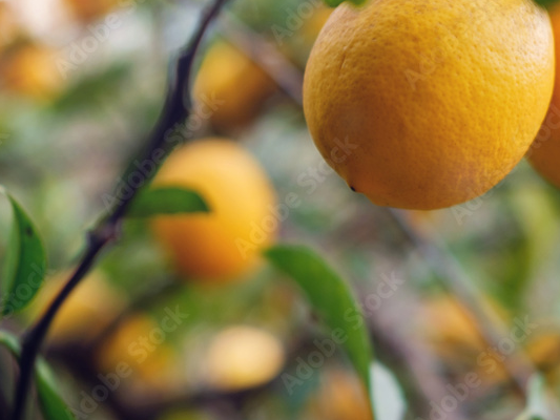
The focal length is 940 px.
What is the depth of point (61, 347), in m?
0.627
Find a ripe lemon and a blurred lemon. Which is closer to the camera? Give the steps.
Ripe lemon: pixel (430, 83), depth ≈ 24.6 cm
Blurred lemon: pixel (226, 215), depth ≈ 51.9 cm
Depths: 24.6 < 51.9
Closer: ripe lemon
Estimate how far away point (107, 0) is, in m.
0.737
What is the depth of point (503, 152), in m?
0.256
